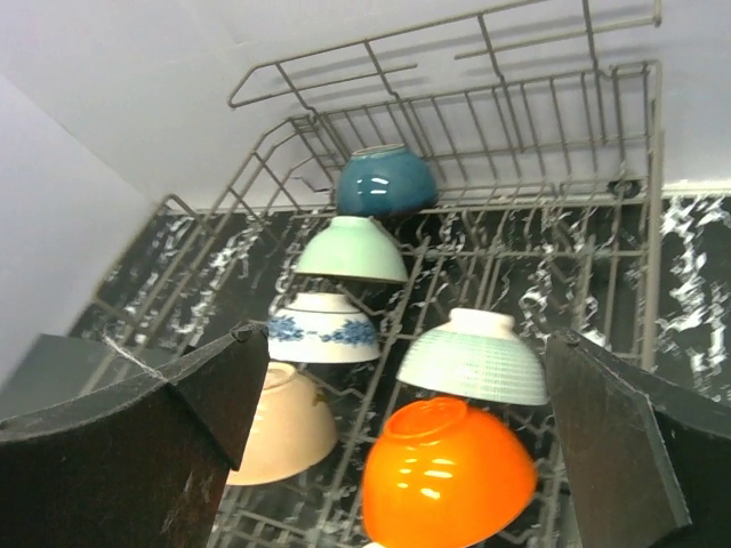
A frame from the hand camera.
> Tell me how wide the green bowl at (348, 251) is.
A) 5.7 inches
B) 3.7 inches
B) 3.7 inches
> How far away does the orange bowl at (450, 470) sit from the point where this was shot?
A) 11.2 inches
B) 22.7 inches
A) 11.2 inches
